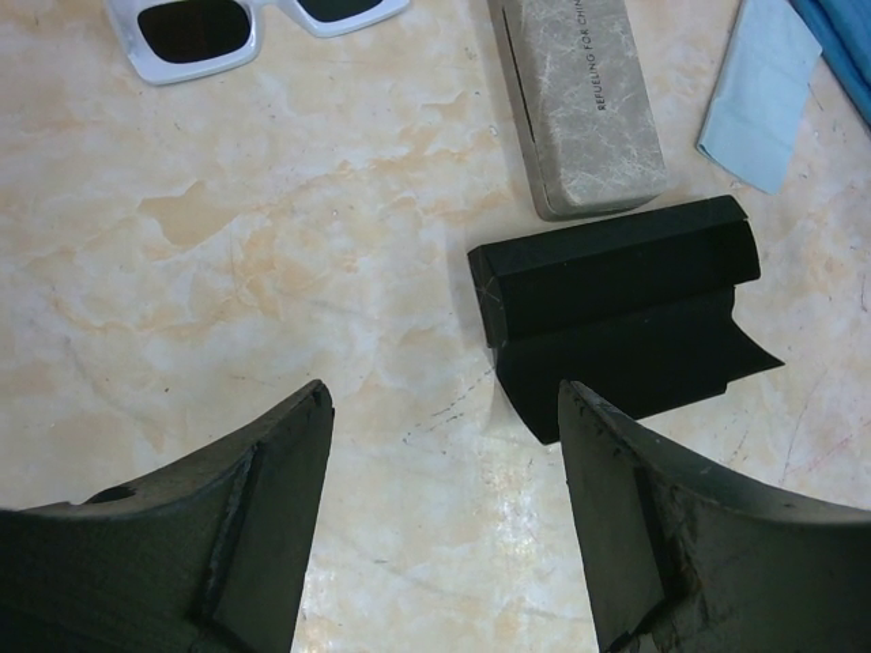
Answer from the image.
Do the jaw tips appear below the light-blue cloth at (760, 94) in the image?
yes

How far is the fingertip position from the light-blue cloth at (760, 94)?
~34.0 centimetres

